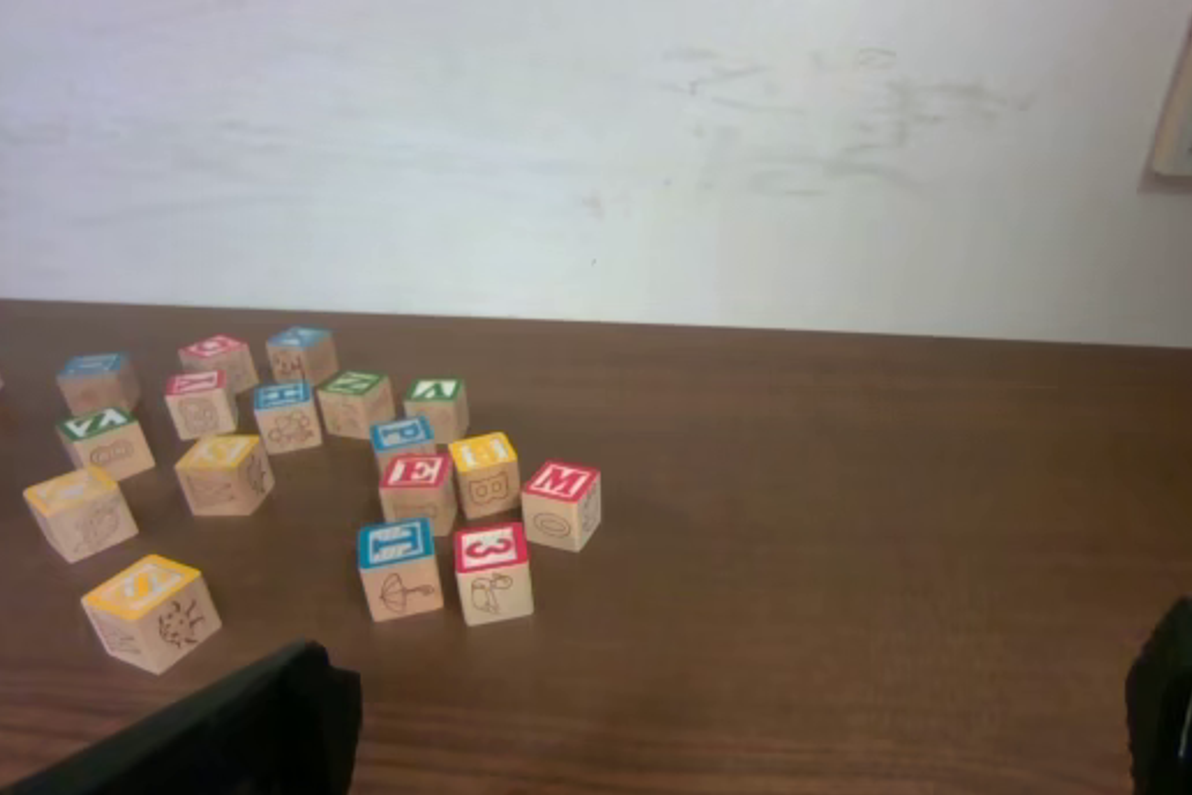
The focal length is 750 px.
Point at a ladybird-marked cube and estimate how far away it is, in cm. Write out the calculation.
Pixel: (149, 611)
Edges: (125, 569), (181, 656)
Apparent size = sqrt((181 - 125)^2 + (656 - 569)^2) = 103 px
Real size ≈ 4.3 cm
Distance = focal length * real size / apparent size = 750 * 4.3 / 103 = 31.3 cm
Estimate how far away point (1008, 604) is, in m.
0.35
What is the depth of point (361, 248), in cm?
60.9
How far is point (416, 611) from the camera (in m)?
0.33
